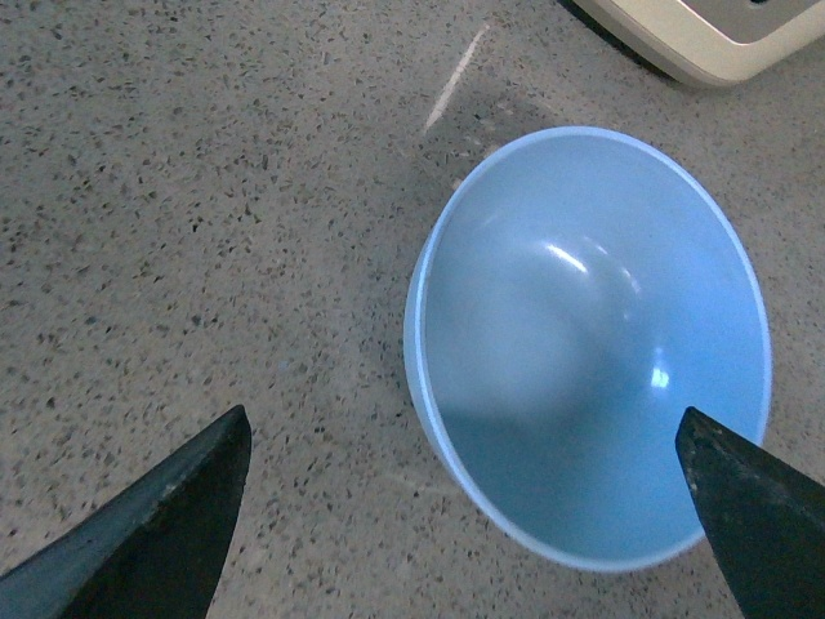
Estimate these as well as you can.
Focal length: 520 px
Q: In this wrist-cam shot, is the blue bowl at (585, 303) right of the fingers? Reply YES or NO.
A: YES
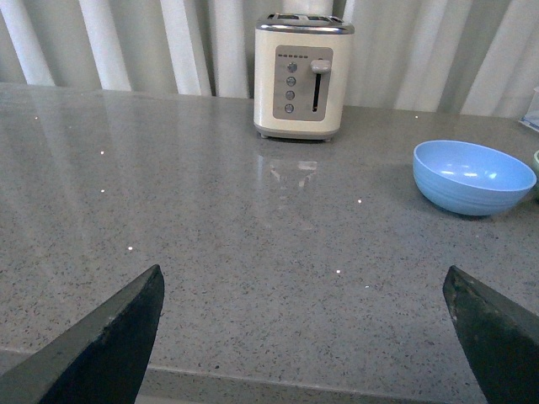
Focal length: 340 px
Q: In this wrist-cam shot, is the blue bowl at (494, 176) right of the fingers? Reply YES or NO.
A: YES
